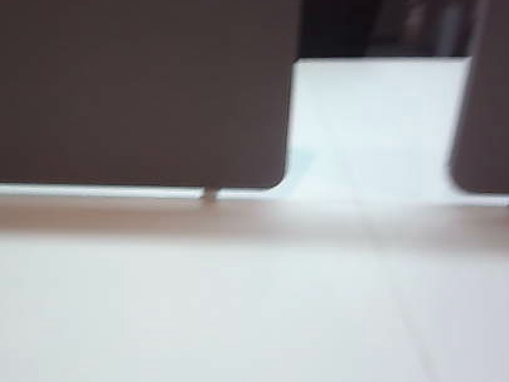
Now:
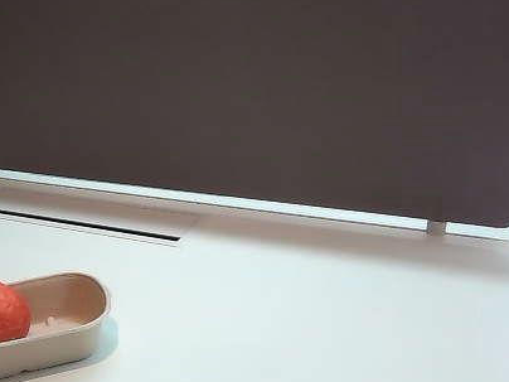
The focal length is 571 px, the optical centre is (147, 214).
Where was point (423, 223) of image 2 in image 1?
[199, 191]
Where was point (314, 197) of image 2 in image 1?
[93, 177]
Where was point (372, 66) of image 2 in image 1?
[127, 44]
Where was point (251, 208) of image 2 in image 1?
[31, 194]
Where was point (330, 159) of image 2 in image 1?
[103, 139]
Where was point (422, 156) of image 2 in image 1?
[186, 130]
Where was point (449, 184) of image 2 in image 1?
[212, 154]
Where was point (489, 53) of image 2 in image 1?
[231, 28]
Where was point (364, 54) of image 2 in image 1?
[118, 32]
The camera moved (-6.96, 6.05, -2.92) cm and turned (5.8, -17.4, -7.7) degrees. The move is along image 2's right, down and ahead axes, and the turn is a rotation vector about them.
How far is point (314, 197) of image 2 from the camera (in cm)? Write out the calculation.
In image 1: (93, 177)
Lens distortion: small
With the camera's turn undone = (93, 177) rotated by (-5.8, 17.4, 7.7) degrees = (270, 240)
Parallax in x = 270 − 314 = -44 px
Pixels from centre = 270 − 147 = 123 px
Depth = (focal length × move right − pixels from centre × move ahead) ÷ parallax = (571 × (-6.96) − 123 × (-2.92)) ÷ (-44) = (-3974.16 − (-359.16)) ÷ (-44) = -3615 ÷ (-44) = 82.2 cm
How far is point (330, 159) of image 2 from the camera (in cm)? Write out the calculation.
In image 1: (103, 139)
Lens distortion: small
With the camera's turn undone = (103, 139) rotated by (-5.8, 17.4, 7.7) degrees = (285, 203)
Parallax in x = 285 − 330 = -45 px
Pixels from centre = 285 − 147 = 138 px
Depth = (focal length × move right − pixels from centre × move ahead) ÷ parallax = (571 × (-6.96) − 138 × (-2.92)) ÷ (-45) = (-3974.16 − (-402.96)) ÷ (-45) = -3571.2 ÷ (-45) = 79.4 cm
